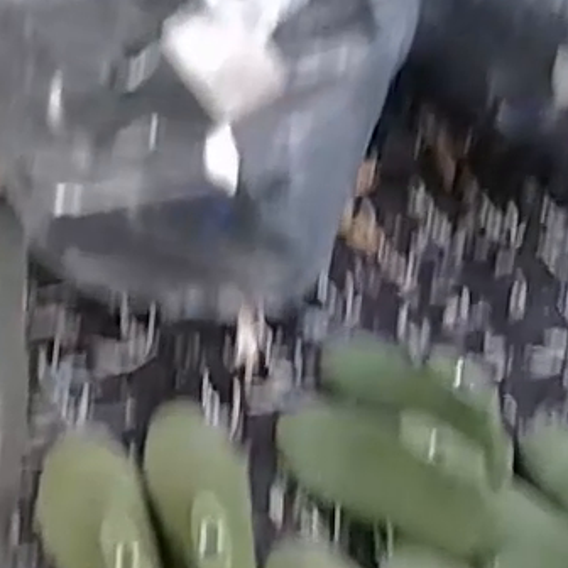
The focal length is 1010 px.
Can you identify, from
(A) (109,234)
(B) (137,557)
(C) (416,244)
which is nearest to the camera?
(B) (137,557)

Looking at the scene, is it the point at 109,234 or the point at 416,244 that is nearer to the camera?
the point at 109,234

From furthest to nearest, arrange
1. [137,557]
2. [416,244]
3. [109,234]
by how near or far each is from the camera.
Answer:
[416,244] > [109,234] > [137,557]

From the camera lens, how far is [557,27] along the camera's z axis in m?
0.912

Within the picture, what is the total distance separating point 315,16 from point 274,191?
5.45 inches

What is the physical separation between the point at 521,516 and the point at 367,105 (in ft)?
1.205

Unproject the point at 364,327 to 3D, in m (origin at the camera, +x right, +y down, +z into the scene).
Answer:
(0.073, 0.039, 0.913)

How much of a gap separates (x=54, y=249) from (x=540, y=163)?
49.5cm

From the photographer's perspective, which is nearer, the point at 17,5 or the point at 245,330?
the point at 17,5

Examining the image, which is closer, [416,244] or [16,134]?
[16,134]

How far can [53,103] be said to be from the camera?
2.628 ft

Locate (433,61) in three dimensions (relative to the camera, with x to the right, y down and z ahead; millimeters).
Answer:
(167, -247, 1117)

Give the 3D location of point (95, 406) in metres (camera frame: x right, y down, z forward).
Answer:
(-0.154, 0.100, 0.843)

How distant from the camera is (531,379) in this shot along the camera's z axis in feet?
2.858

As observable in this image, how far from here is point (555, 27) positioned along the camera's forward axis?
0.912 m

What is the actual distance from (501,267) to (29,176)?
0.443 metres

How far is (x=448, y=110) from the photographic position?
1138 millimetres

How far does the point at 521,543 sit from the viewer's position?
0.710m

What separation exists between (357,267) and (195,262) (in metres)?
0.171

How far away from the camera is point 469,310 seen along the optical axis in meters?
0.927

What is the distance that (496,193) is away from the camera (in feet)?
3.479

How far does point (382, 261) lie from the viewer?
0.972 metres

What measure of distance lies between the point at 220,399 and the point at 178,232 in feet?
0.471
